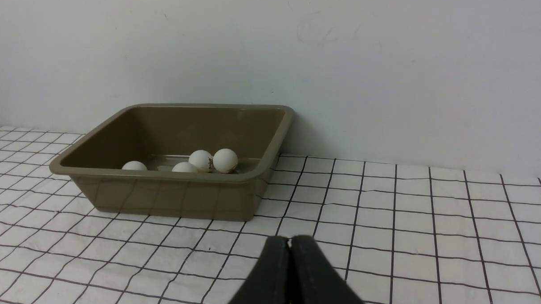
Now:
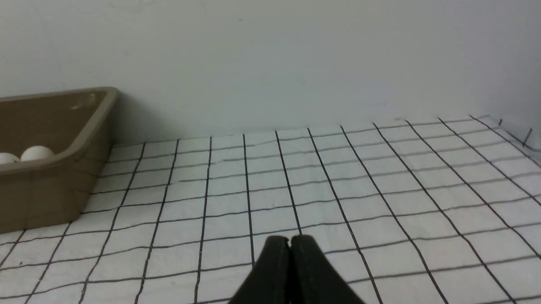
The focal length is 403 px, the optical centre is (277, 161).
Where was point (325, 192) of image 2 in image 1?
[471, 249]
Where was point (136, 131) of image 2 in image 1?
[301, 145]
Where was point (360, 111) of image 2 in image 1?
[526, 164]
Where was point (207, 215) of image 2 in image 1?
[354, 245]
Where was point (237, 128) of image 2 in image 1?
[390, 157]
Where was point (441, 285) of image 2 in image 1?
out of view
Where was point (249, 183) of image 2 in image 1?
[395, 221]
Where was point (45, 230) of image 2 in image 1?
[227, 224]
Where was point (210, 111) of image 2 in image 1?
[369, 138]
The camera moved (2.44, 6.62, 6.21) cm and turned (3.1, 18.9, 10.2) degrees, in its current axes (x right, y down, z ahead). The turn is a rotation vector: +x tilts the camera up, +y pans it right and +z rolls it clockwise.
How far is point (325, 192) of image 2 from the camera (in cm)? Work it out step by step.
Match in image 1: (471, 249)
Lens distortion: small
Corrected for the turn = (471, 249) rotated by (-3.1, -18.9, -10.2) degrees = (340, 241)
Shift in y = 241 - 192 = 49 px
Pixels from centre = 241 - 161 = 80 px
Depth = (focal length * move down - pixels from centre * move ahead) / shift = (403 * 6.62 - 80 * 6.21) / 49 = (2667.86 - 496.8) / 49 = 2171.06 / 49 = 44.3 cm
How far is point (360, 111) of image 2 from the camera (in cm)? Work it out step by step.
Match in image 1: (526, 164)
Lens distortion: small
Corrected for the turn = (526, 164) rotated by (-3.1, -18.9, -10.2) degrees = (368, 157)
Shift in y = 157 - 111 = 46 px
Pixels from centre = 157 - 161 = -4 px
Depth = (focal length * move down - pixels from centre * move ahead) / shift = (403 * 6.62 - (-4) * 6.21) / 46 = (2667.86 - (-24.84)) / 46 = 2692.7 / 46 = 58.5 cm
